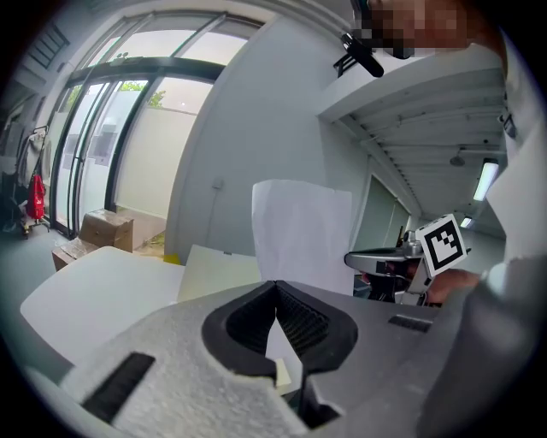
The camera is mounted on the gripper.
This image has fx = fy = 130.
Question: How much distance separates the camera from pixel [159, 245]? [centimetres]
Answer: 124.2 cm

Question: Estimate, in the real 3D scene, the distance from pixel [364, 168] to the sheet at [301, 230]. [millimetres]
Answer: 2199 mm

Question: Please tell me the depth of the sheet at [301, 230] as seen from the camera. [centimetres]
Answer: 19.0 cm

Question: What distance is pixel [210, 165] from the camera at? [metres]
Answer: 1.028 m

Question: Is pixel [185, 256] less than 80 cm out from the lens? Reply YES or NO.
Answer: NO

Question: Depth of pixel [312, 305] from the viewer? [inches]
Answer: 2.5 in

